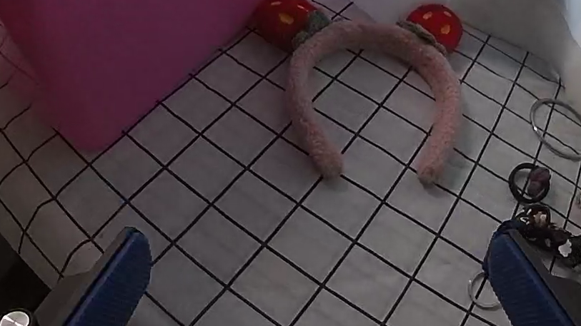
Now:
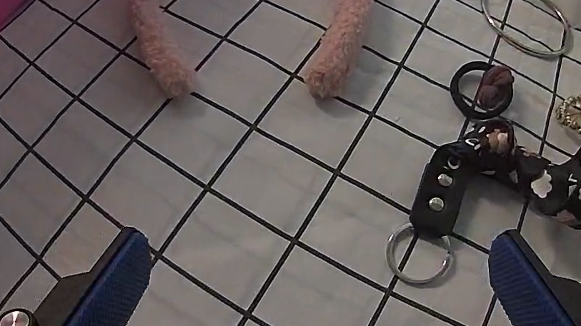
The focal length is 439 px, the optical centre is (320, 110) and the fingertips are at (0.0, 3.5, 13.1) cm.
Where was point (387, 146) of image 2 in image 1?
[469, 220]
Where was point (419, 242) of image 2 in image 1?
[487, 282]
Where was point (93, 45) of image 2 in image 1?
[253, 126]
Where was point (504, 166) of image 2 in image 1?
[542, 235]
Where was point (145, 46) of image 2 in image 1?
[310, 138]
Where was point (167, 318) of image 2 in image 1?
out of view
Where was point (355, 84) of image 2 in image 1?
[447, 175]
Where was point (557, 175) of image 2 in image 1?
[575, 243]
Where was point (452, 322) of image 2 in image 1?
out of view
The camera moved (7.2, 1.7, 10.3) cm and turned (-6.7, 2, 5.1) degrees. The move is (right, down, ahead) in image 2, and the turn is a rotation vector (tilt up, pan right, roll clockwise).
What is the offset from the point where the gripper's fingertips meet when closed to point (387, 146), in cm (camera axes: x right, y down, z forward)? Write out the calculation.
Match in image 1: (469, 220)
Lens distortion: too large to triangulate
Depth by eye ≈ 21.7 cm
Right of the camera = (x - centre x) · depth / focal length = (387 - 320) · 21.7 / 439 = 3.3 cm
Down from the camera = (y - centre y) · depth / focal length = (146 - 110) · 21.7 / 439 = 1.8 cm
From the fingertips = (right, down, depth) - fingertips = (3.3, 1.8, 21.7) - (0.0, 3.5, 13.1) = (3.3, -1.7, 8.6) cm
Would the fingertips close on that exact spot? no
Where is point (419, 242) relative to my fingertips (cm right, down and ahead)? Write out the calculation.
Match in image 1: (487, 282)
Lens distortion: too large to triangulate
Depth by eye ≈ 19.1 cm
Right of the camera ≈ 4.5 cm
Down from the camera ≈ 6.1 cm
From the fingertips = (right, down, depth) - fingertips = (4.5, 6.1, 19.1) - (0.0, 3.5, 13.1) = (4.5, 2.6, 6.0) cm
Would the fingertips close on that exact spot? no
